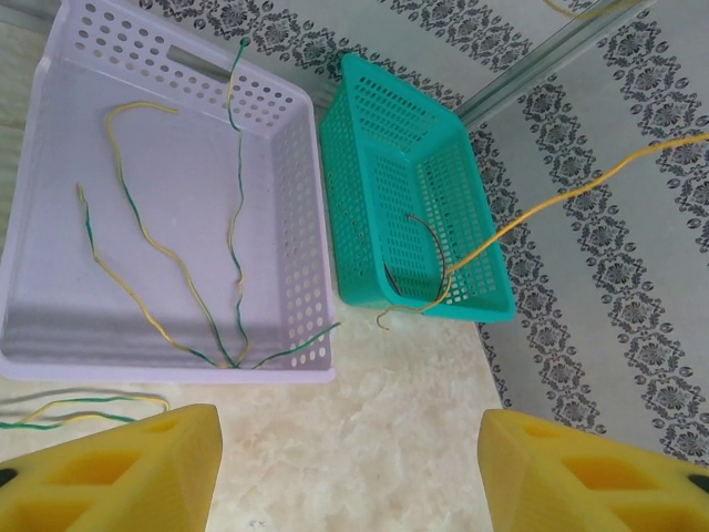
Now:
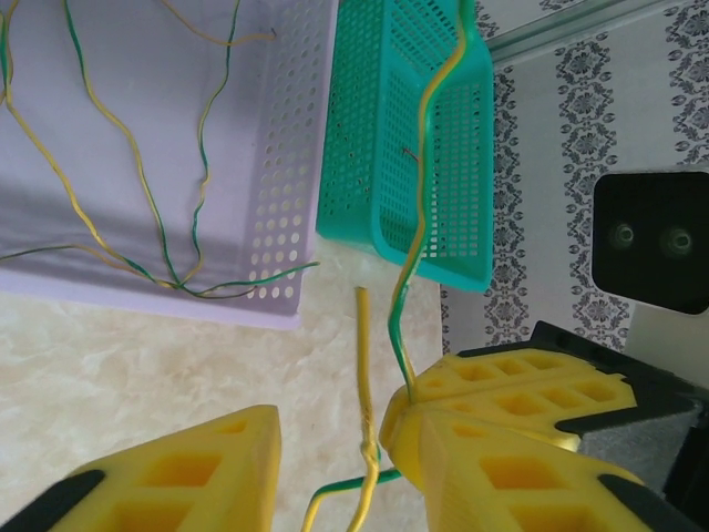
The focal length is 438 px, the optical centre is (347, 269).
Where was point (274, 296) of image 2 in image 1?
[311, 359]
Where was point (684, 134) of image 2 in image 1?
[652, 135]
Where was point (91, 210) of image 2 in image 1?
[160, 319]
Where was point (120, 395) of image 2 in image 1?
hidden
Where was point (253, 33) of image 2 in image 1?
[257, 161]
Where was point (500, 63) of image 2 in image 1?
[475, 122]
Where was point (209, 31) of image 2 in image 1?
[224, 169]
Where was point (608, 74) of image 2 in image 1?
[569, 105]
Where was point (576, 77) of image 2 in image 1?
[542, 115]
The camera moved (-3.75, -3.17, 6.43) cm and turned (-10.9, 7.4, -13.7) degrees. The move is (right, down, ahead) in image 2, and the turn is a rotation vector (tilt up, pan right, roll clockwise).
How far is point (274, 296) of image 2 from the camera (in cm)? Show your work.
Match in image 1: (311, 359)
Lens distortion: small
Corrected for the turn = (311, 359) rotated by (10.9, -7.4, 13.7) degrees = (244, 258)
Shift in y = 258 - 296 = -38 px
Pixels from centre = 258 - 269 = -11 px
Depth = (focal length * move down - pixels from centre * move ahead) / shift = (438 * (-3.17) - (-11) * 6.43) / (-38) = (-1388.46 - (-70.73)) / (-38) = -1317.73 / (-38) = 34.7 cm
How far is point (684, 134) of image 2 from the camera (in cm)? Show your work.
Match in image 1: (652, 135)
Lens distortion: small
Corrected for the turn = (652, 135) rotated by (10.9, -7.4, 13.7) degrees = (621, 124)
Shift in x = 621 - 684 = -63 px
Pixels from centre = 621 - 347 = 274 px
Depth = (focal length * move right - pixels from centre * move ahead) / shift = (438 * (-3.75) - 274 * 6.43) / (-63) = (-1642.5 - 1761.82) / (-63) = -3404.32 / (-63) = 54.0 cm
